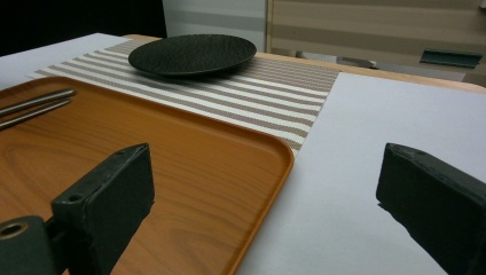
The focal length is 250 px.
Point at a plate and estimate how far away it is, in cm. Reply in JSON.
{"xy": [191, 54], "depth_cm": 44.3}
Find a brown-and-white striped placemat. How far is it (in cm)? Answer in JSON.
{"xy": [265, 97], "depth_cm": 32.0}
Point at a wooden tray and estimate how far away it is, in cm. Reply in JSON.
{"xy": [221, 163], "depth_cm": 21.8}
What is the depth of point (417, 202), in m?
0.077
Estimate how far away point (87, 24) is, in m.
1.168
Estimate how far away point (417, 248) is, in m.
0.155
